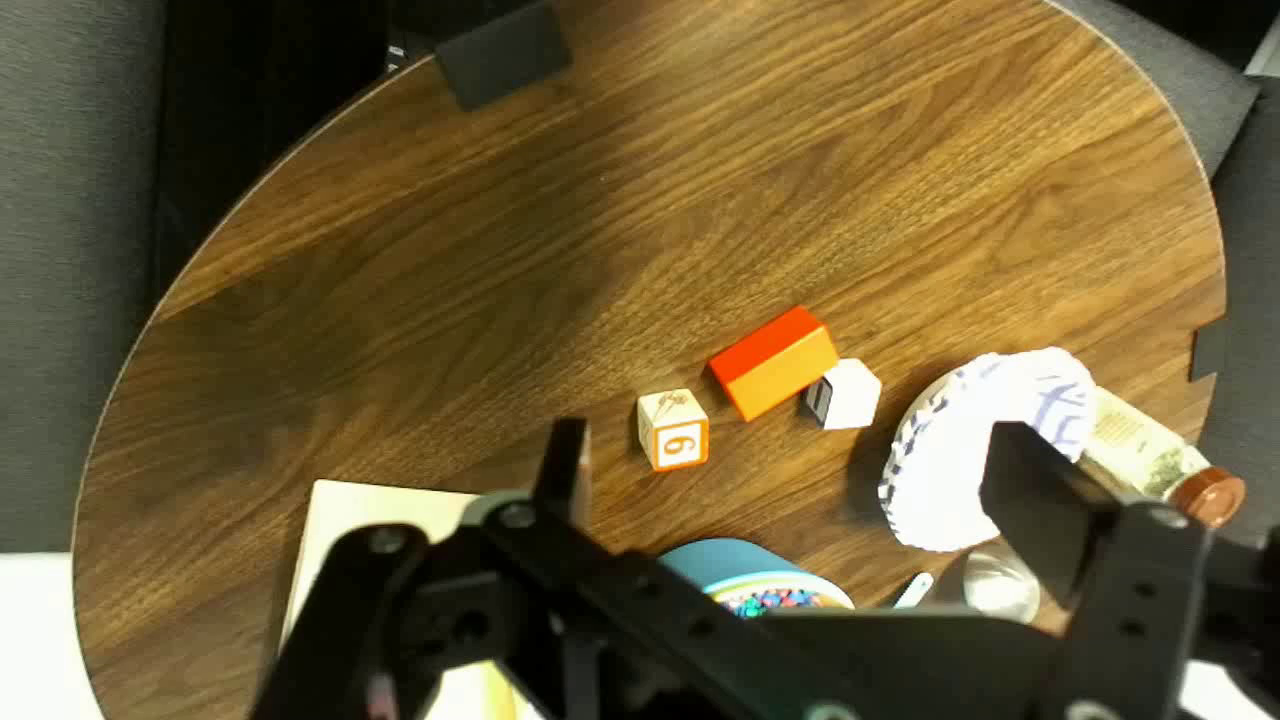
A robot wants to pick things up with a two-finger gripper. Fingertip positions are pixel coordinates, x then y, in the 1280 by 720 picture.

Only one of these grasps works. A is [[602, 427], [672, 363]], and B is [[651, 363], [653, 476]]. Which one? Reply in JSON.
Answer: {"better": "B", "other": "slips"}

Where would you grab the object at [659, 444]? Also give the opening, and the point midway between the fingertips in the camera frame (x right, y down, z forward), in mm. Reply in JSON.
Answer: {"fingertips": [[620, 427], [712, 413]], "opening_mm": 54, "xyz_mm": [13, 32, 406]}

